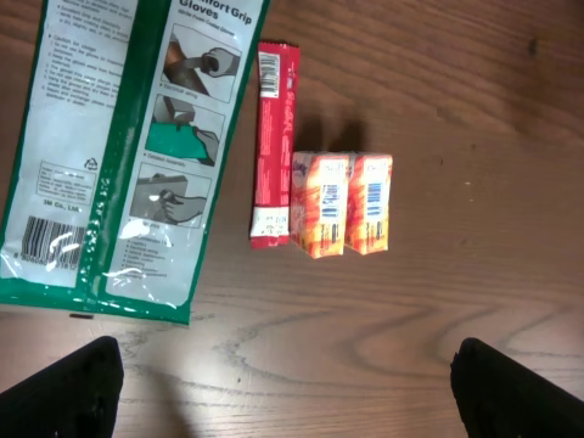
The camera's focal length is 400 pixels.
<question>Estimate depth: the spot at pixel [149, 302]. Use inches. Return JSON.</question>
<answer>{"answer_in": 11.5}</answer>
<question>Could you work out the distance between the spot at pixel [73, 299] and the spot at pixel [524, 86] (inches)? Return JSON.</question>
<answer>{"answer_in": 17.0}</answer>
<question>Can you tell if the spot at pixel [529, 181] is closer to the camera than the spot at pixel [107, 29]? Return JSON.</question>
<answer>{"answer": false}</answer>
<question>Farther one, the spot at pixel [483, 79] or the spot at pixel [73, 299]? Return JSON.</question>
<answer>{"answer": "spot at pixel [483, 79]"}</answer>
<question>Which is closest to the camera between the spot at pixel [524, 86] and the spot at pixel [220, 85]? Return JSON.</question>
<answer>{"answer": "spot at pixel [220, 85]"}</answer>
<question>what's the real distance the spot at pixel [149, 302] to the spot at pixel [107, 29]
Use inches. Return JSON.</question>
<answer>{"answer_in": 7.5}</answer>
